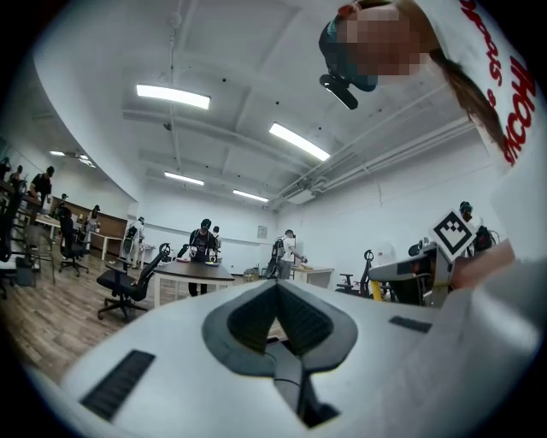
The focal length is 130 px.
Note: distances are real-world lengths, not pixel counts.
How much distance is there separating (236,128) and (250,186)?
2.076m

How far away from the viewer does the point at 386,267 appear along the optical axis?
0.162 m

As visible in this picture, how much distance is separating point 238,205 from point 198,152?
264.4 centimetres

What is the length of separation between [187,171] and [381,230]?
5249 millimetres

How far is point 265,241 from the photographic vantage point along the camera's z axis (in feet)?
18.510

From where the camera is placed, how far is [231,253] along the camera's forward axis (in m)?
4.861

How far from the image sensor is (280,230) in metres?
5.570

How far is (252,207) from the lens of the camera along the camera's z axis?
5.588m

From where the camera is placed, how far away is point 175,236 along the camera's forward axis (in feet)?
13.088

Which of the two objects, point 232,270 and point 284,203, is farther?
point 284,203

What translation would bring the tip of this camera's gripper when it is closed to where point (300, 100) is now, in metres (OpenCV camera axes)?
(0.480, -2.270, 1.786)

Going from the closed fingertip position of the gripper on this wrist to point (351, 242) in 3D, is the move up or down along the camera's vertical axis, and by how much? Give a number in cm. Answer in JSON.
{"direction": "down", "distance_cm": 50.5}

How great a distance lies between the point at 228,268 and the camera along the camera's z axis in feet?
15.432

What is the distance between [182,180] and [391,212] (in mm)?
6044

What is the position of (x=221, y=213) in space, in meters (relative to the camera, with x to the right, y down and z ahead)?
(-2.089, -0.203, 4.910)

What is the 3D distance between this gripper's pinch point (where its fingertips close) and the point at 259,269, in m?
5.584

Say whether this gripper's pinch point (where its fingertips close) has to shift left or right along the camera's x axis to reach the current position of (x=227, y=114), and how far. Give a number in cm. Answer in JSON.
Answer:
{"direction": "left", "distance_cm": 97.9}

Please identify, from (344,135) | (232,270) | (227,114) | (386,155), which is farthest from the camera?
(232,270)

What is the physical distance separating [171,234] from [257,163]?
3.915m

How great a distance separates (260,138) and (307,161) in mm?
1408

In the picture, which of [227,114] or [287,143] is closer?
[227,114]

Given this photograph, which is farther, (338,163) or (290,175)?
(290,175)

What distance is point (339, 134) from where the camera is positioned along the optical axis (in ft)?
8.100

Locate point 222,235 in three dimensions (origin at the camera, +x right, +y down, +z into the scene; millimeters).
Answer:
(-2013, 668, 4797)

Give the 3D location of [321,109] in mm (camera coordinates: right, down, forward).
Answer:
(932, -2158, 2006)

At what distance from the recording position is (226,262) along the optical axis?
4.716m

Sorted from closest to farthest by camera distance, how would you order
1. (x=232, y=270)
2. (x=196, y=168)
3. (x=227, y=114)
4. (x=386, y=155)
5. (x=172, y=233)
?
(x=386, y=155)
(x=227, y=114)
(x=196, y=168)
(x=172, y=233)
(x=232, y=270)
